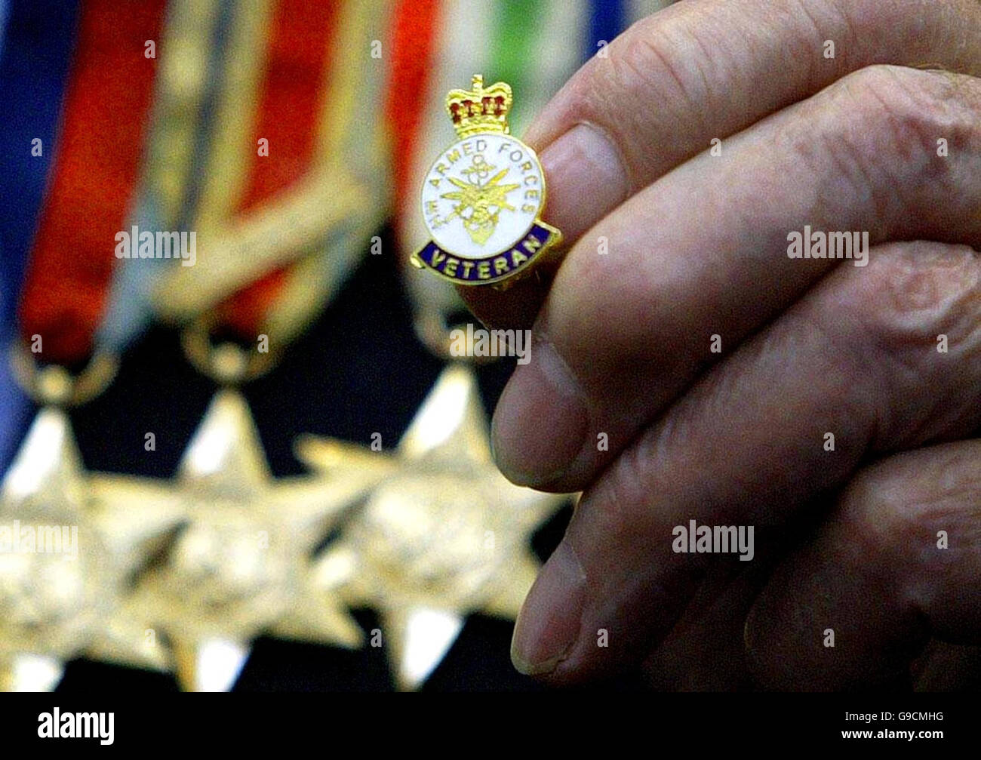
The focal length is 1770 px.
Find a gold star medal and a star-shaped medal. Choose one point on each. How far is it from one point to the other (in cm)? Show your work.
Gold star medal: at (246, 543), depth ≈ 24.1 cm
Star-shaped medal: at (435, 530), depth ≈ 23.9 cm
Offset in the image plane ≈ 2.6 cm
Depth offset = 24.1 - 23.9 = 0.2 cm
Straight-line distance = √(offset in the image plane² + depth offset²) = √(2.6² + 0.2²) = 2.6 cm
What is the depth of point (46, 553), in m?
0.243
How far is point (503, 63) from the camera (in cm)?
24.1
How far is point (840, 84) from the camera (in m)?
0.130
